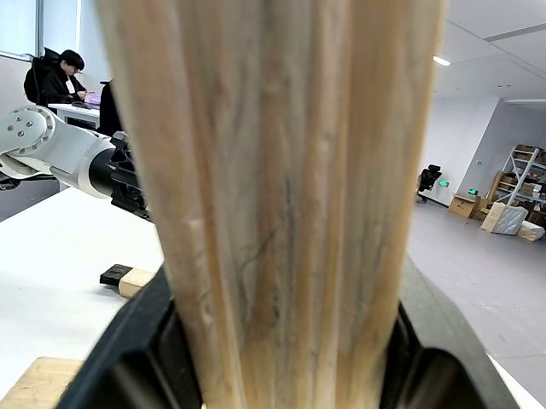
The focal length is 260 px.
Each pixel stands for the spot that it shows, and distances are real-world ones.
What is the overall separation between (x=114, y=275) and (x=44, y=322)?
75mm

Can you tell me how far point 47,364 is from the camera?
7.78 inches

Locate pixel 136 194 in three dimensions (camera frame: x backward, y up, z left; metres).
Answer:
(-0.235, 0.021, 0.132)

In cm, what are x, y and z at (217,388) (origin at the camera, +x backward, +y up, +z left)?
(-6.3, -4.1, 1.6)

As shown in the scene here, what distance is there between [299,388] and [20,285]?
386mm

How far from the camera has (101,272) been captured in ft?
1.147

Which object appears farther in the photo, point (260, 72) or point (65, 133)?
point (65, 133)

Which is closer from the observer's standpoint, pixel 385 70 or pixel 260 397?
pixel 385 70

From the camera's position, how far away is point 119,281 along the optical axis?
0.311 m

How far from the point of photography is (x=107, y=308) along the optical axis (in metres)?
0.296

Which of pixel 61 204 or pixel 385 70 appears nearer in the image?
pixel 385 70

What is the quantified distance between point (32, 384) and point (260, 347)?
227 millimetres

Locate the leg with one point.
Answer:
[281,205]

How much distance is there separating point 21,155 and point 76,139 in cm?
5.6

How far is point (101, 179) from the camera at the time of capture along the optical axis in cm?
24.5

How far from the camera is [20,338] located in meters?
0.237

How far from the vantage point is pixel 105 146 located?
25.1 centimetres

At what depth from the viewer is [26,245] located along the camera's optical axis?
0.365m
